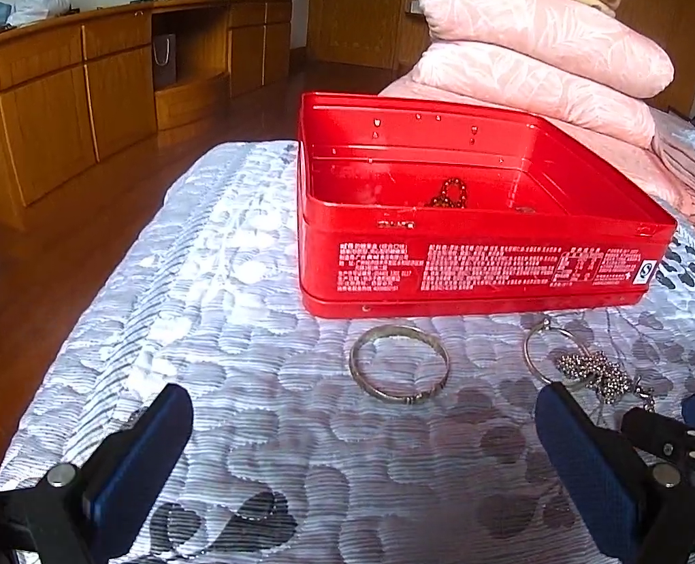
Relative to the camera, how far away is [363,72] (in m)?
3.386

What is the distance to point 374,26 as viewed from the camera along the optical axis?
132.91 inches

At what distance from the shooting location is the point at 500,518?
13.9 centimetres

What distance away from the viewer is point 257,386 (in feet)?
0.606

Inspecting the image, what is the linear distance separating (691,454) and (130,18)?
1875 mm

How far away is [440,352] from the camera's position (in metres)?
0.210

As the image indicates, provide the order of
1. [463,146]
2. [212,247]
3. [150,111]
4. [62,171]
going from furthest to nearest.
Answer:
[150,111] → [62,171] → [463,146] → [212,247]

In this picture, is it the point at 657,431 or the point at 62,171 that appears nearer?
the point at 657,431

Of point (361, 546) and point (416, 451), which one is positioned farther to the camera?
point (416, 451)

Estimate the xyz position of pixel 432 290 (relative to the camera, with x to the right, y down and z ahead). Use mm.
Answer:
(45, 5, 219)

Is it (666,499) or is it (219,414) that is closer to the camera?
(666,499)

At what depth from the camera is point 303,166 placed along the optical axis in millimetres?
216

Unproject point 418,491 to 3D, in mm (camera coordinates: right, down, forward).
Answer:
(27, 83, 149)

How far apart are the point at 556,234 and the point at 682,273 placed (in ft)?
0.699

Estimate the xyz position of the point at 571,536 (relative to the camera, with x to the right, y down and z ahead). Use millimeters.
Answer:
(89, 104, 129)

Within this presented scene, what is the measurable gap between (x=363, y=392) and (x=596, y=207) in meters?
0.263

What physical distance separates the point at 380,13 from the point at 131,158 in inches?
113.53

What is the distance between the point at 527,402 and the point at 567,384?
0.103 ft

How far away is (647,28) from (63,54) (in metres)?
3.784

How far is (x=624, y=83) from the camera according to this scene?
2.482 ft

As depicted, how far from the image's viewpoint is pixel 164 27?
1675 mm

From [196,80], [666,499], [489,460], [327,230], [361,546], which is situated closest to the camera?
[666,499]

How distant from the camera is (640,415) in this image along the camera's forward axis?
0.152m
